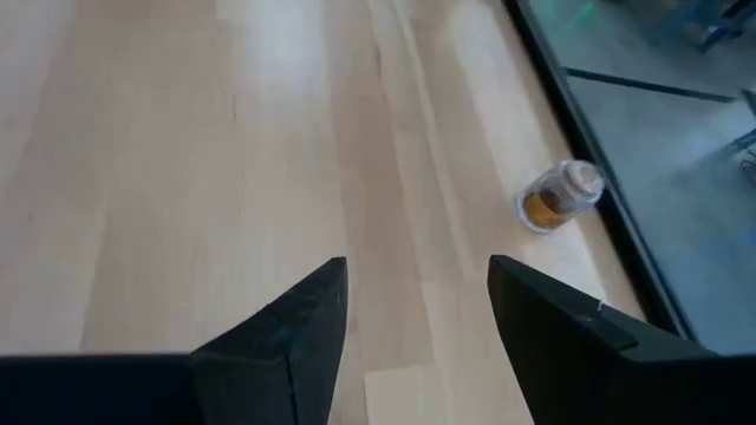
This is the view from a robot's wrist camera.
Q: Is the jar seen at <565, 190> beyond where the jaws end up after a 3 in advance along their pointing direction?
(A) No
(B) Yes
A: (B) Yes
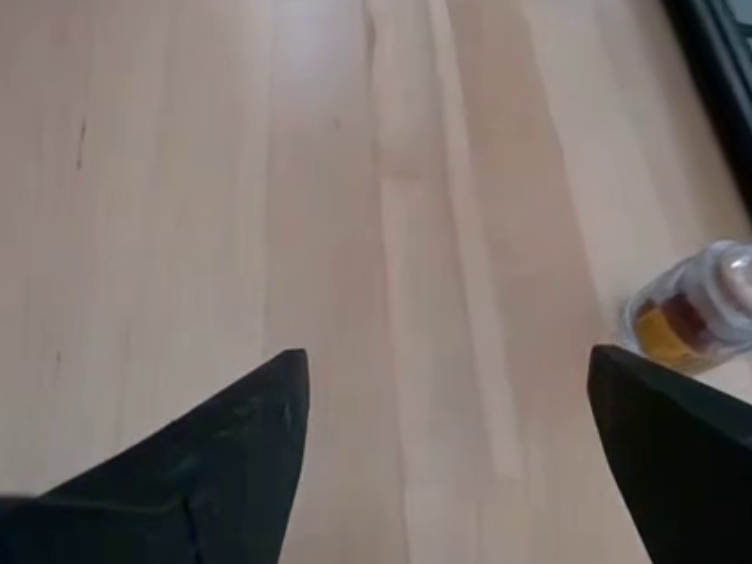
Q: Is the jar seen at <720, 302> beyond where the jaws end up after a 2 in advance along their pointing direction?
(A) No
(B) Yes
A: (B) Yes
